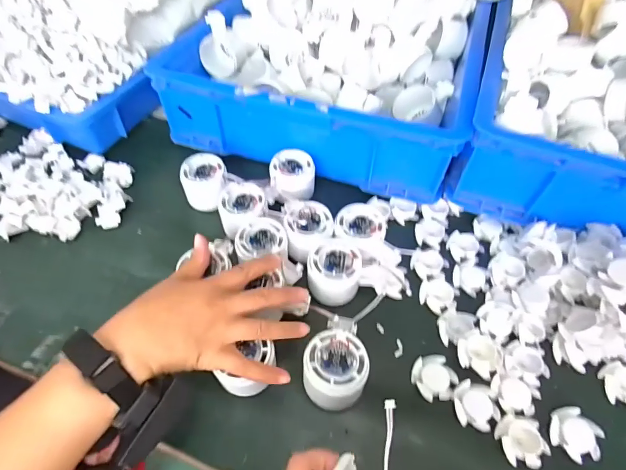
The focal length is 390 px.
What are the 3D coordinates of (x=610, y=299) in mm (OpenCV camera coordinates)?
(292, 63, 397)

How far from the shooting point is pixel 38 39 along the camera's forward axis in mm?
529

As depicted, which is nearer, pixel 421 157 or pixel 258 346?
pixel 258 346

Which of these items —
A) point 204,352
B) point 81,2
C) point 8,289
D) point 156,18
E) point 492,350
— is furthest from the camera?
point 156,18

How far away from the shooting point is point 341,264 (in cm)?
42.1

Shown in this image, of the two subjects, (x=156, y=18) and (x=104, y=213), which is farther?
(x=156, y=18)

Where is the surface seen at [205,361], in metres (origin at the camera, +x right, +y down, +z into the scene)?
(-0.092, 0.109, 0.334)

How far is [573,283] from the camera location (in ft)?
1.43

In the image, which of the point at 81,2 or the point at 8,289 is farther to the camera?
the point at 81,2

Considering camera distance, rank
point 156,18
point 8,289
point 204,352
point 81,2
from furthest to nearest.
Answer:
1. point 156,18
2. point 81,2
3. point 8,289
4. point 204,352

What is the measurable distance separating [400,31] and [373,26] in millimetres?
43

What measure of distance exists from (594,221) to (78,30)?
71.0cm

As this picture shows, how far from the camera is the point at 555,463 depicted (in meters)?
0.35

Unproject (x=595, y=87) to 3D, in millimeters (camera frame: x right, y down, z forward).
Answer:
(326, -170, 467)

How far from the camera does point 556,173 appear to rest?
0.42 meters

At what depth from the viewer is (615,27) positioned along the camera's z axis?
1.592 feet

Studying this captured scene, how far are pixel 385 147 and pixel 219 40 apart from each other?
30.5cm

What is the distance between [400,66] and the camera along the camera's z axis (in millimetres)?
607

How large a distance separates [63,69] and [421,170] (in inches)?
19.73

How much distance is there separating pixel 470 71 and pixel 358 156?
182 millimetres

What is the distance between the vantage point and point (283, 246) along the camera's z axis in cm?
43.7

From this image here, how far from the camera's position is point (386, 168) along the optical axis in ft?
1.66

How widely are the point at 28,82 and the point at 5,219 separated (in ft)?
0.62
